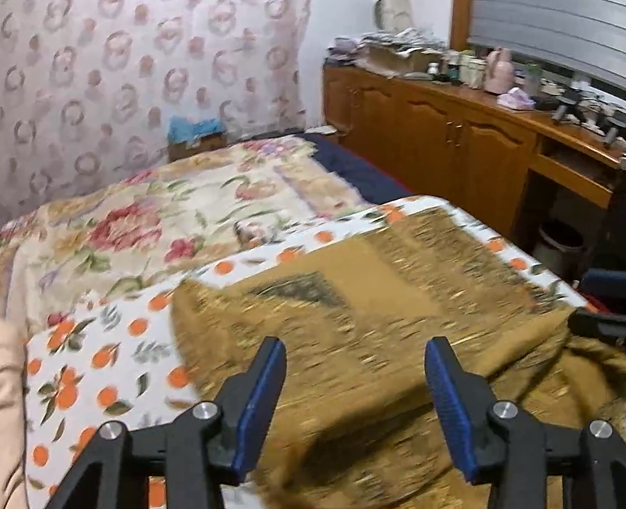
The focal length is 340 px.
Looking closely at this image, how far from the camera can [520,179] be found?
110.6 cm

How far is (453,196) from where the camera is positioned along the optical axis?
1470 millimetres

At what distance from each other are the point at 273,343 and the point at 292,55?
2142mm

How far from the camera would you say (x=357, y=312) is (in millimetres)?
260

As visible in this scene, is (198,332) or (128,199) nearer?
(198,332)

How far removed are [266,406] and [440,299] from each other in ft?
0.763

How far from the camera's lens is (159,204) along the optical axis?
1038 mm

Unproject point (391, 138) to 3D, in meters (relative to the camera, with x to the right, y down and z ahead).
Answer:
(0.412, -0.629, 1.712)

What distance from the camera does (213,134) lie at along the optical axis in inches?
67.73

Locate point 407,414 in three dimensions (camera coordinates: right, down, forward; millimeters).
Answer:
(53, 94, 176)

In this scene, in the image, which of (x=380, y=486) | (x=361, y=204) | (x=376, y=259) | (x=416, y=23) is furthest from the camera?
(x=416, y=23)

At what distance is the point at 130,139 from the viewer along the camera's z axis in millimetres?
1672

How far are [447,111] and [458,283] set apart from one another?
1.298 meters

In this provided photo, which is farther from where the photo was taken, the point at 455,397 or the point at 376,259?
the point at 376,259

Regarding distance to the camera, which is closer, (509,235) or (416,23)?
(509,235)

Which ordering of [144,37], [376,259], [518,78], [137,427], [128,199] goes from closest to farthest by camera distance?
[137,427] → [376,259] → [128,199] → [518,78] → [144,37]

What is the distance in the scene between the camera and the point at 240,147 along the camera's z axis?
134.8 centimetres

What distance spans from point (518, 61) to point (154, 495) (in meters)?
1.971

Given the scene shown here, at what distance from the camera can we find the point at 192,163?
1249 mm

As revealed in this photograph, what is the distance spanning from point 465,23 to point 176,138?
175.9 centimetres

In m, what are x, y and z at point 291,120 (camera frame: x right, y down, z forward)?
(-0.154, -0.872, 2.086)

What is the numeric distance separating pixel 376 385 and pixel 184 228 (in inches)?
33.82

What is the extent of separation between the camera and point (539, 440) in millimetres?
56
